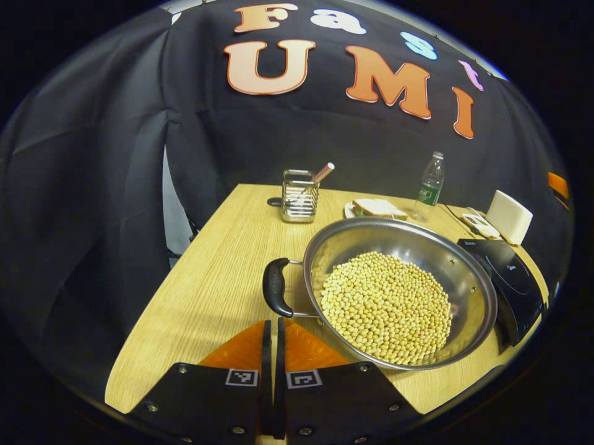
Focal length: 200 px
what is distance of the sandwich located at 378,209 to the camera 43.7 centimetres
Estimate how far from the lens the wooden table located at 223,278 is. 24.4 centimetres
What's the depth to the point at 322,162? 69.3 centimetres
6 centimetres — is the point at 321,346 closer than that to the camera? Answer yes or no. no
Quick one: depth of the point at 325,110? 57.7 centimetres
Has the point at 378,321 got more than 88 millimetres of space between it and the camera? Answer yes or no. yes
